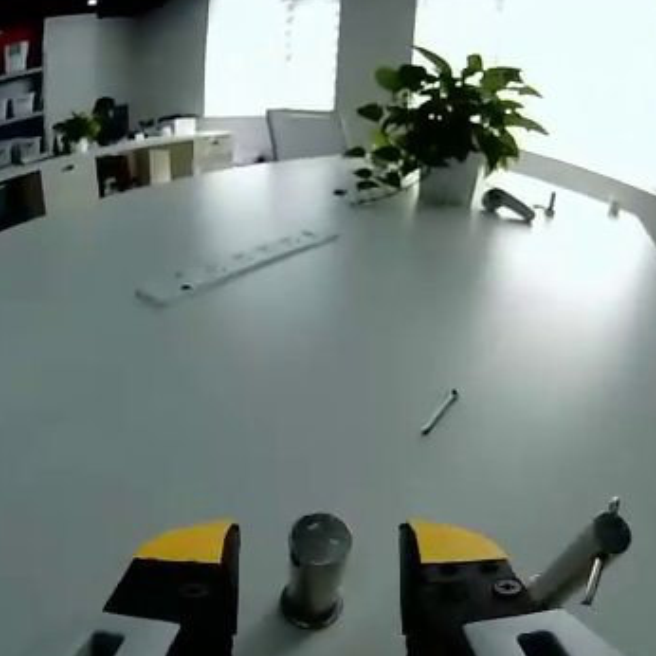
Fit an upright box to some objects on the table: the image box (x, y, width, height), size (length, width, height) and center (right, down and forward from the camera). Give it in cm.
gray metal cylinder: [281, 514, 72, 115], [2.1, 1.9, 6.5], [-0.5, 9.2, 12.5] cm

